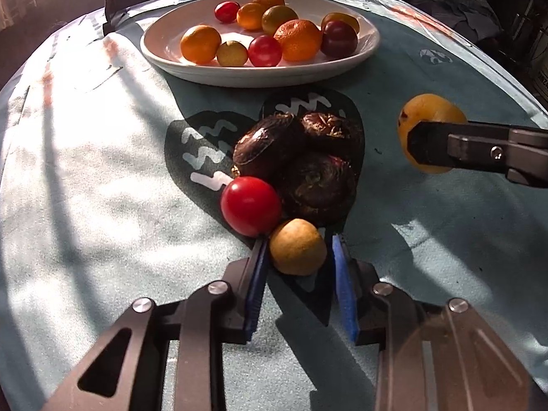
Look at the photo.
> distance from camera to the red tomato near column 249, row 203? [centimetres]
11.7
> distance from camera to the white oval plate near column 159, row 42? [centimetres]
21.5
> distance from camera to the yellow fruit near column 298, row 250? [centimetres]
10.8
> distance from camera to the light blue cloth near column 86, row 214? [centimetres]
12.0
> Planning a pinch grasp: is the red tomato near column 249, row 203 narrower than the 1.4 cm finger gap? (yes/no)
No
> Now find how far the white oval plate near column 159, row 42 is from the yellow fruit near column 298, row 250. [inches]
9.9
